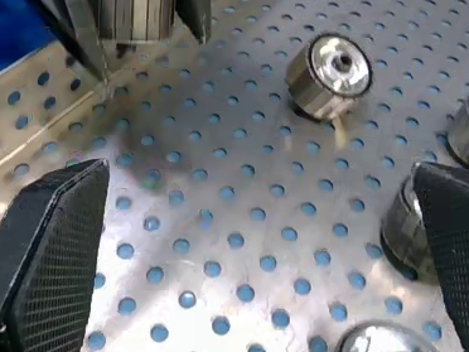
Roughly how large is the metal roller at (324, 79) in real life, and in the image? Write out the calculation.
True size: about 4.1 cm
Opposite edges: (297, 107), (358, 46)
Apparent size = sqrt((358 - 297)^2 + (107 - 46)^2) = 86 px
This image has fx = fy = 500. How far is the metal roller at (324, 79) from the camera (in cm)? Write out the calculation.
Depth = focal length * true size / apparent size = 500 * 4.1 / 86 = 23.8 cm
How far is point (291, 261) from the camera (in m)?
0.19
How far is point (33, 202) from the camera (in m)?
0.08
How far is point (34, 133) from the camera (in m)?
0.22
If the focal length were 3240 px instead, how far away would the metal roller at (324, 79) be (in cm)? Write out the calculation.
Depth = focal length * true size / apparent size = 3240 * 4.1 / 86 = 154.5 cm
